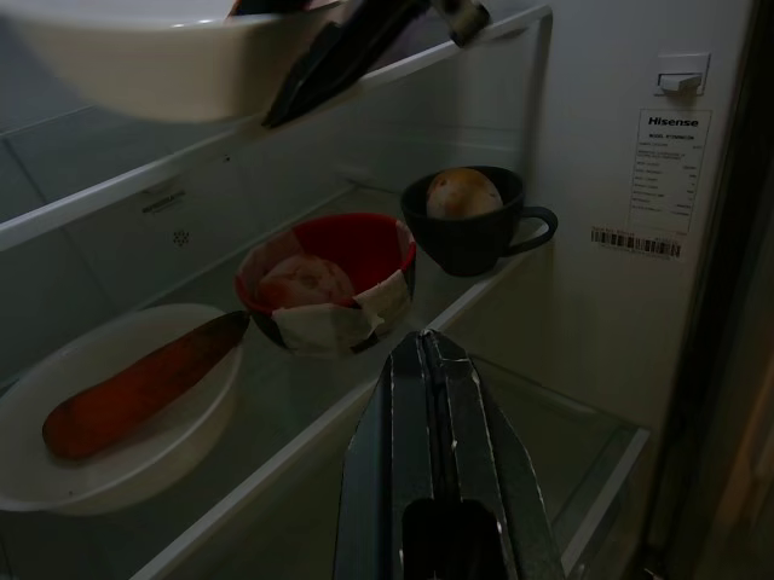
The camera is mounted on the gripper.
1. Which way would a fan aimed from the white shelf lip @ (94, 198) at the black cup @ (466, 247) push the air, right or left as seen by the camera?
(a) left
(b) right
b
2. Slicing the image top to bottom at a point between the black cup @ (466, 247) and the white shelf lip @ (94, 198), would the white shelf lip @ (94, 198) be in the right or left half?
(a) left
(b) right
a
